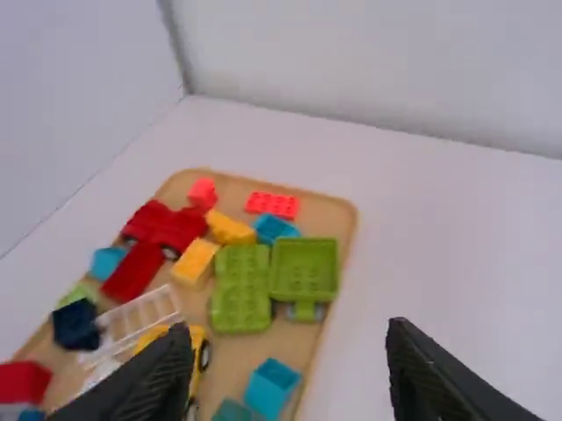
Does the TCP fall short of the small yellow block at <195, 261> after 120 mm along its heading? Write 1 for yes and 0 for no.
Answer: 1
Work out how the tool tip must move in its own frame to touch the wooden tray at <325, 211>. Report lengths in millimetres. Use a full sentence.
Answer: Measured from the fingertips in the gripper's own frame, the wooden tray at <325, 211> lies 45 mm to the right, 114 mm down and 315 mm forward.
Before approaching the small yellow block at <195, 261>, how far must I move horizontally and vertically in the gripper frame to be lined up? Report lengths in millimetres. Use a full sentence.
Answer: The in-plane displacement from the gripper axis to the small yellow block at <195, 261> amounts to 99 mm to the left and 132 mm down.
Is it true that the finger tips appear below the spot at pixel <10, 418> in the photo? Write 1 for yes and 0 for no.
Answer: 0.
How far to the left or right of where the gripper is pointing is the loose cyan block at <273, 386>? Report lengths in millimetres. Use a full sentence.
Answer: The lateral shift required before the jaws line up with the loose cyan block at <273, 386> is 12 mm to the left.
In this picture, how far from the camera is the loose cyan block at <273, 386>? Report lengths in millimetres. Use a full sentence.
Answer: The z-distance from the camera to the loose cyan block at <273, 386> is 268 mm.
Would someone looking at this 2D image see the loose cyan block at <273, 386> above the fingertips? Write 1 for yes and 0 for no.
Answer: 0.
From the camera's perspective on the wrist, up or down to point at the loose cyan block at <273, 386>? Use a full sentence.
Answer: Per the wrist feed, pointing the jaws at the loose cyan block at <273, 386> needs a move down.
